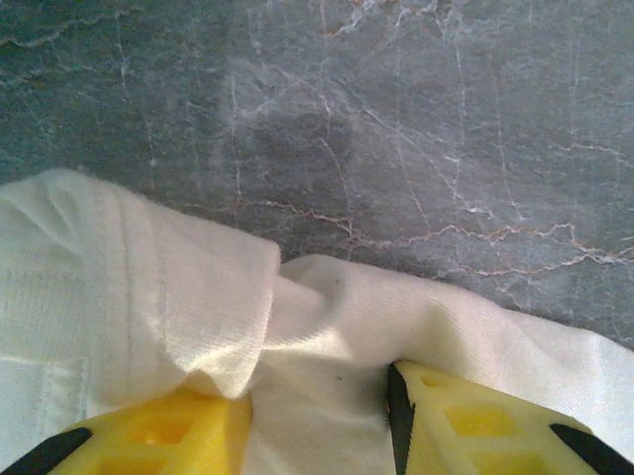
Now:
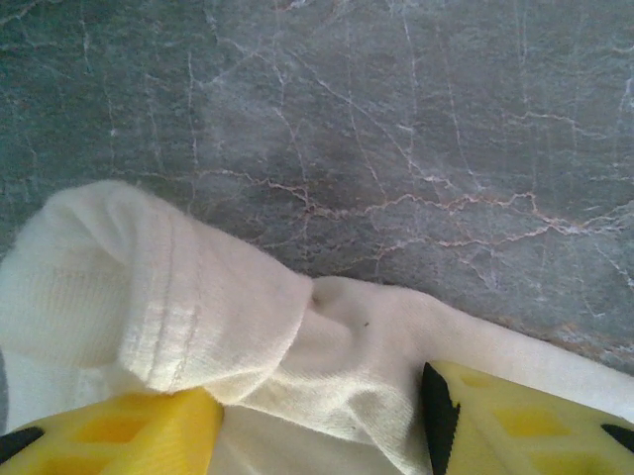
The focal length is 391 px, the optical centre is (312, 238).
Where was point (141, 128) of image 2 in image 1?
[182, 158]
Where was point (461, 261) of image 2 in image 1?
[498, 290]
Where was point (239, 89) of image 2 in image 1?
[284, 118]
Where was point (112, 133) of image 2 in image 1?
[152, 163]
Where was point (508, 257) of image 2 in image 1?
[544, 285]
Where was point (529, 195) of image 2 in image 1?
[569, 226]
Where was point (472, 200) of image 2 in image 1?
[513, 231]
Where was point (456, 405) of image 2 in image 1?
on the gripper
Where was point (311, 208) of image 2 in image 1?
[355, 239]
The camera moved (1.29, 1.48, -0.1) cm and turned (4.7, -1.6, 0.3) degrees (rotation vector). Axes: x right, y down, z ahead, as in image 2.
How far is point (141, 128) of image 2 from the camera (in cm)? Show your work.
In image 1: (182, 158)
Lens distortion: small
Without the rotation = (182, 158) rotated by (-4.7, 1.6, -0.3) degrees = (195, 192)
Parallax in y = 192 - 128 = 64 px
Pixels from centre = 192 - 238 = -46 px
Depth = (focal length * move down - pixels from centre * move ahead) / parallax = (391 * 1.48 - (-46) * (-0.1)) / 64 = (578.68 - 4.6) / 64 = 574.08 / 64 = 9.0 cm
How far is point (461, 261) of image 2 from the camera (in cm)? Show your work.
In image 1: (498, 290)
Lens distortion: small
Without the rotation = (498, 290) rotated by (-4.7, 1.6, -0.3) degrees = (515, 323)
Parallax in y = 323 - 261 = 62 px
Pixels from centre = 323 - 238 = 85 px
Depth = (focal length * move down - pixels from centre * move ahead) / parallax = (391 * 1.48 - 85 * (-0.1)) / 62 = (578.68 - (-8.5)) / 62 = 587.18 / 62 = 9.5 cm
